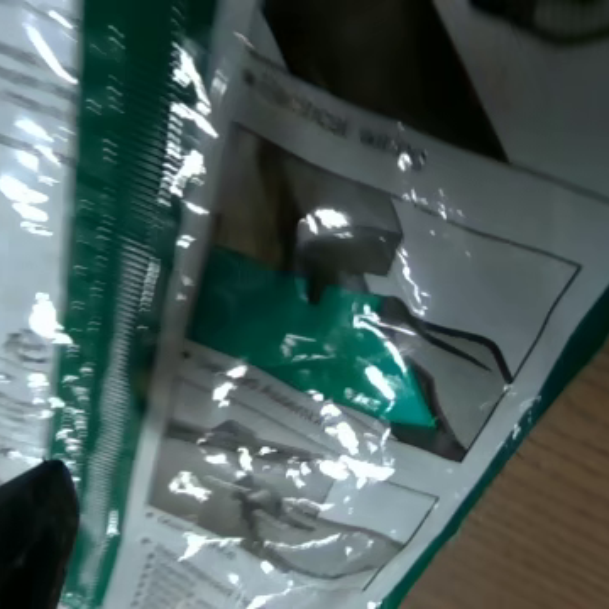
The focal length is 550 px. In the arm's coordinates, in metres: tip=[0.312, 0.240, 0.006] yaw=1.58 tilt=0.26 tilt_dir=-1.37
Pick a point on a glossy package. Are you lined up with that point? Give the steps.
Glossy package: at (312, 305)
Going straight down, the gripper lands at: (356, 458)
Gap right in the image: about -0.008 m
Gap up in the image: about 0.033 m
Image right, in the arm's axes = (cos(yaw), sin(yaw)) = (cos(1.58), sin(1.58)) = (-0.009, 1.000)
Image up, in the arm's axes = (-sin(yaw), cos(yaw)) = (-1.000, -0.009)
Move = gap right * image right + gap up * image up = -0.008 * (-0.009, 1.000) + 0.033 * (-1.000, -0.009) = (-0.033, -0.008) m
Goal = tip + move = (0.312, 0.240) + (-0.033, -0.008) = (0.279, 0.232) m
Distance to move = sqrt((-0.033)^2 + (-0.008)^2) = 0.034 m
Lined up (within 0.02 m)? 0.034 >= 0.02, so no
